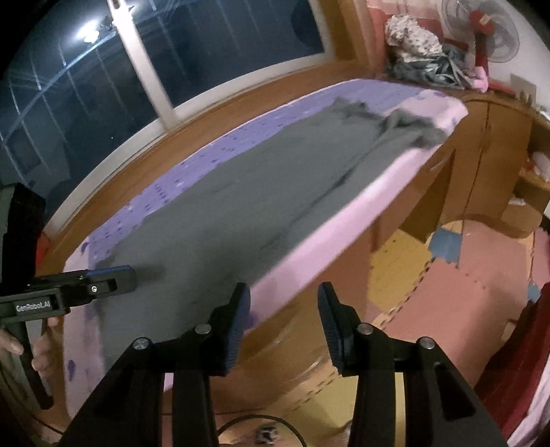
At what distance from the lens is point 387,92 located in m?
0.484

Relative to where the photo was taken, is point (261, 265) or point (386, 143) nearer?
point (261, 265)

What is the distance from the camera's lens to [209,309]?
0.178 m

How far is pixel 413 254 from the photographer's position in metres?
0.954

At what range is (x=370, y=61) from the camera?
0.658 meters

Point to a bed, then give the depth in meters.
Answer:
(410,165), 0.271 meters

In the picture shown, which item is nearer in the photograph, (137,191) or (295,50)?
(137,191)

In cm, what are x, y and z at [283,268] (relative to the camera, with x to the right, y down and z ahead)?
(0.8, 4.3, 20.1)

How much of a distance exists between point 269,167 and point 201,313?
193mm

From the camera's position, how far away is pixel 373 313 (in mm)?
845

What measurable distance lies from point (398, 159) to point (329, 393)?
34.53 inches

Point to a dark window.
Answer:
(193, 49)

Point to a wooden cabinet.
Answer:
(495,165)

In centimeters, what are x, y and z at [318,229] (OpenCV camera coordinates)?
(4.3, 0.6, 21.1)

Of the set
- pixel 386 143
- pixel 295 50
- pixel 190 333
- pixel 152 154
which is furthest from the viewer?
pixel 295 50

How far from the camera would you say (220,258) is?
213 mm

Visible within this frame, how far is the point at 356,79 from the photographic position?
25.64 inches

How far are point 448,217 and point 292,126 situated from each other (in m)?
1.075

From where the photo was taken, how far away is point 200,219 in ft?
0.845

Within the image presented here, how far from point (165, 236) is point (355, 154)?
0.912 feet
